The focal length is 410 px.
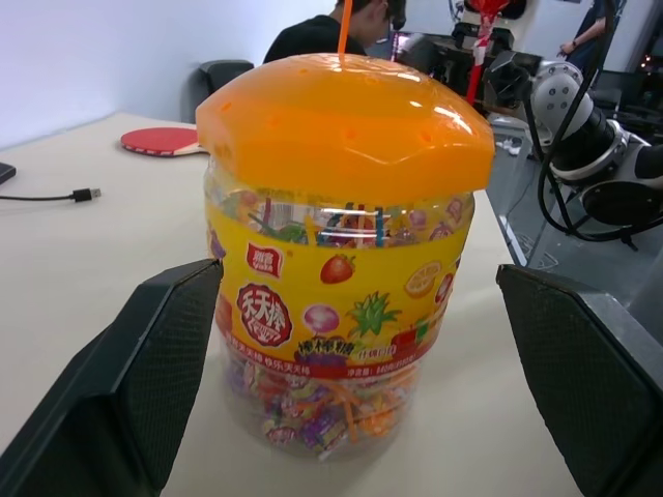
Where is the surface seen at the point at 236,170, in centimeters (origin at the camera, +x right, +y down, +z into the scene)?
(-3.2, -2.7, 13.9)

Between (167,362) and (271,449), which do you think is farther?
(271,449)

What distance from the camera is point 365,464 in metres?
0.217

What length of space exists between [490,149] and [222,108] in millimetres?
98

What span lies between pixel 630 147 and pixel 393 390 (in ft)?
1.071

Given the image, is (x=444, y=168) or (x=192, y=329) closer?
(x=192, y=329)

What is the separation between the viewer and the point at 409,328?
16.9cm

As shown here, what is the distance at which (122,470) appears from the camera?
60 millimetres

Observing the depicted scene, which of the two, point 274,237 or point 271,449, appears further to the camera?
point 271,449

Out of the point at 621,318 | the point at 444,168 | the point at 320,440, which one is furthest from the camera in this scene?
the point at 320,440

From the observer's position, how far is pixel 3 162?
1.784ft

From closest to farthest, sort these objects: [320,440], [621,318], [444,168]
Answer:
[621,318]
[444,168]
[320,440]

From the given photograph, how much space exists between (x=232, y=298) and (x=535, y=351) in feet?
0.382

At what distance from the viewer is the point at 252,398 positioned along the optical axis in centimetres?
20.0

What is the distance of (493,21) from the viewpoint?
23.9cm

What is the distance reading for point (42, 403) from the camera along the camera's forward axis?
0.183 ft

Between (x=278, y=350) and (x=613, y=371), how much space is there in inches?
4.88

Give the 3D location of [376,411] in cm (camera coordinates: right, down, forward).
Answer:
(2.3, 8.0, 20.1)

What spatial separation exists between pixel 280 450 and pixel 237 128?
0.555 feet

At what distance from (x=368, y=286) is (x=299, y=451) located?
0.116 m

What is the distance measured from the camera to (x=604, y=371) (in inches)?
2.50

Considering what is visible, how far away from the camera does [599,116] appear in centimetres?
35.1

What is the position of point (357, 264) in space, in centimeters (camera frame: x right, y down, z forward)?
(0.9, 0.5, 14.1)
